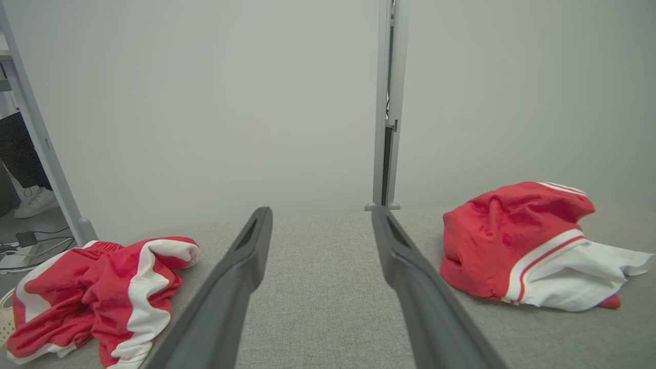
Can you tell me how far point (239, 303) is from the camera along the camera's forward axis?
0.07 metres

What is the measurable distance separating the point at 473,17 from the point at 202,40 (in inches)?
27.51

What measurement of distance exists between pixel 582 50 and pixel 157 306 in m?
1.09

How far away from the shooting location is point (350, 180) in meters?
0.79

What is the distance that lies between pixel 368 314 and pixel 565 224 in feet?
0.77

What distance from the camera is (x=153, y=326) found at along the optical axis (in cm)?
23.1

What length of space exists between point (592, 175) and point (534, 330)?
90.3cm

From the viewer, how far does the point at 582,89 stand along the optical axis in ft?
2.25

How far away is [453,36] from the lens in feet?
2.09

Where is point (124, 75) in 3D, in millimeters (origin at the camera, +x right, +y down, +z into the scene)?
(-547, -329, 635)

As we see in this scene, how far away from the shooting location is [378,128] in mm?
737

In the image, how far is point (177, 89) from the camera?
659 mm

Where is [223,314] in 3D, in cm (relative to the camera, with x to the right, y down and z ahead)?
(-2.8, 3.1, 6.5)

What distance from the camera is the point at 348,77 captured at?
0.68 metres

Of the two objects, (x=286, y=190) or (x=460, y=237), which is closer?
(x=460, y=237)

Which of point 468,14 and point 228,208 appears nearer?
point 468,14

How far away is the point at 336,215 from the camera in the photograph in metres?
0.49

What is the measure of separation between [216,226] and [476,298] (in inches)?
16.62

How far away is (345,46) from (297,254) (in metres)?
0.57

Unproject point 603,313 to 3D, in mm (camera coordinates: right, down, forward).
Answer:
(290, 121, 247)

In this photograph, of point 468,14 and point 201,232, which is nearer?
point 201,232

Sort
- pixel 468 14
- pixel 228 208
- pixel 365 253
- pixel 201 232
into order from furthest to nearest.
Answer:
pixel 228 208, pixel 468 14, pixel 201 232, pixel 365 253

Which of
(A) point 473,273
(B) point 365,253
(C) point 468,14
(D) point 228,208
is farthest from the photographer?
(D) point 228,208
